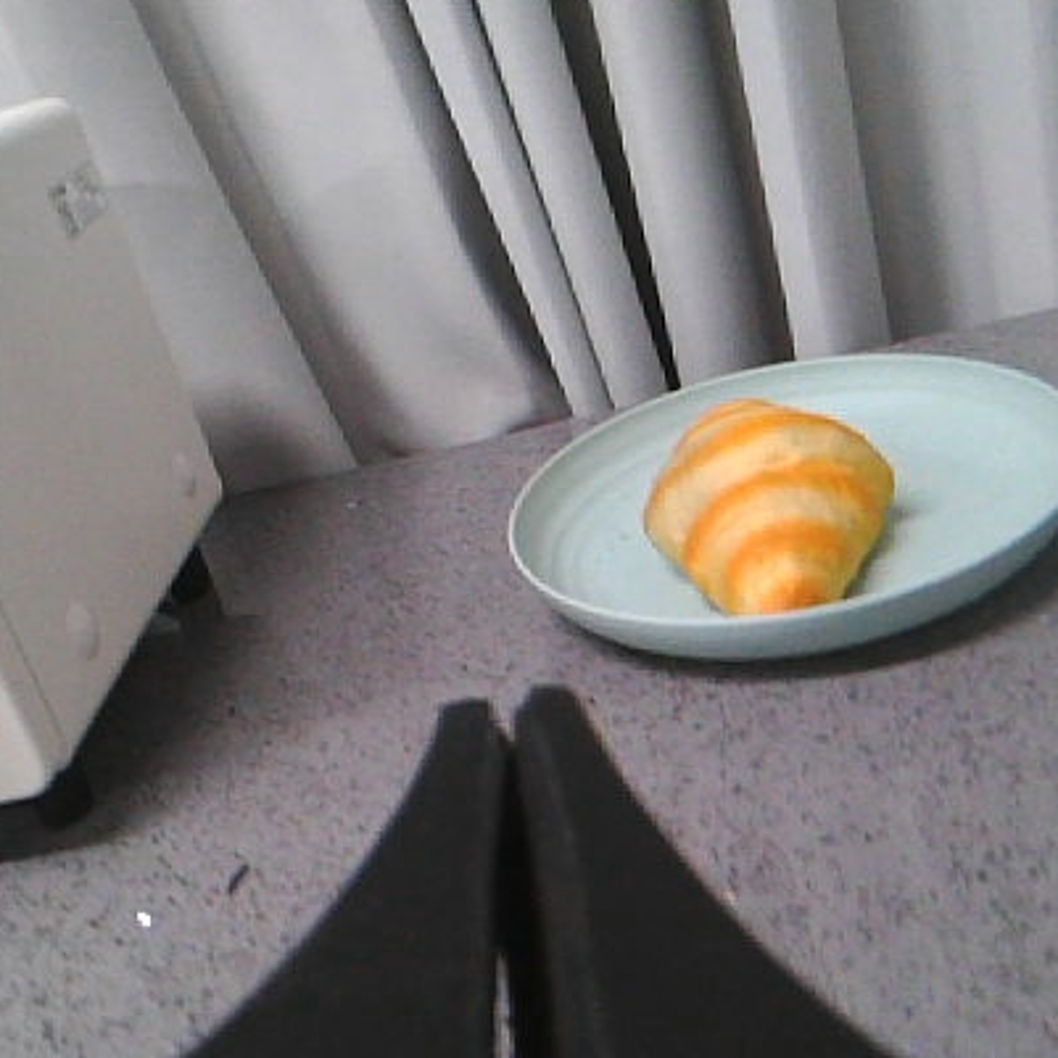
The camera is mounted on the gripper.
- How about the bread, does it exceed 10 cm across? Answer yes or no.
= No
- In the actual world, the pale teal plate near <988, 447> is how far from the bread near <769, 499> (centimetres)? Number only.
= 11.0
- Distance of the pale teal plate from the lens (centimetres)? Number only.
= 47.3
